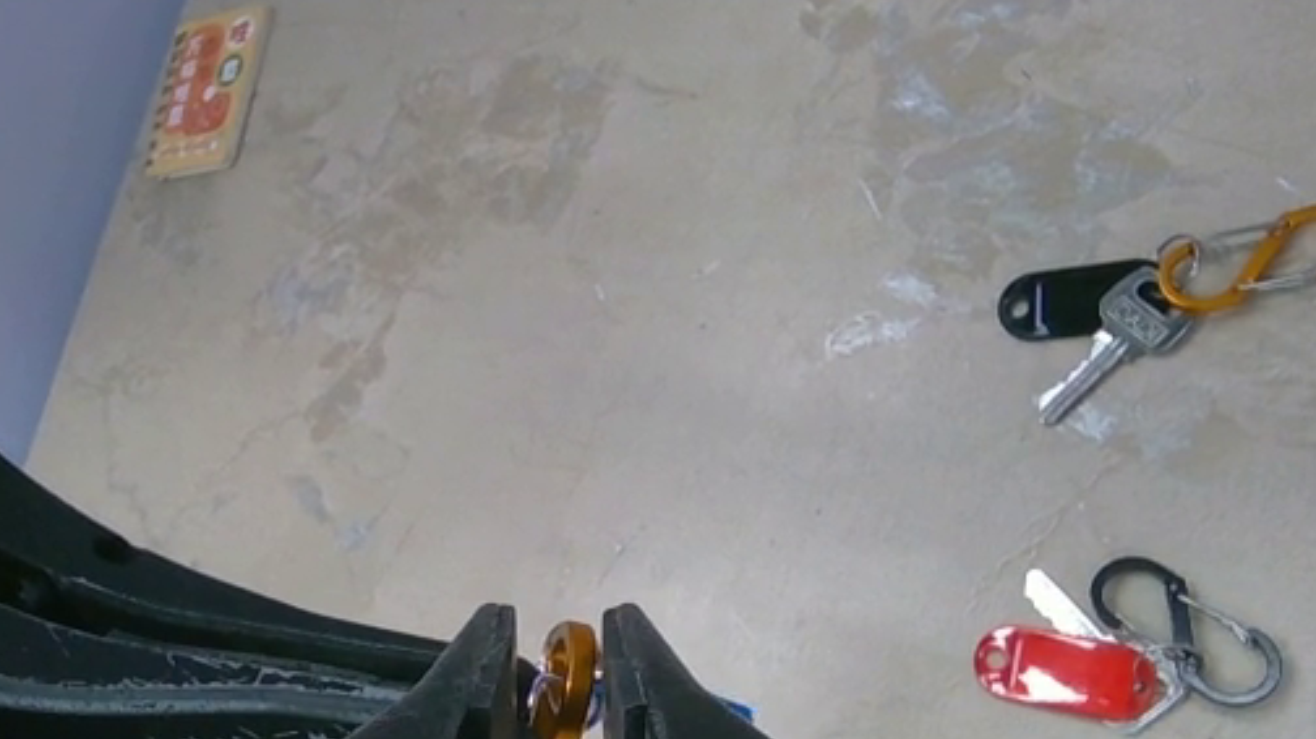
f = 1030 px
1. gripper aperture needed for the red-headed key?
0.021 m
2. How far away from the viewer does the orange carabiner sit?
0.294 m
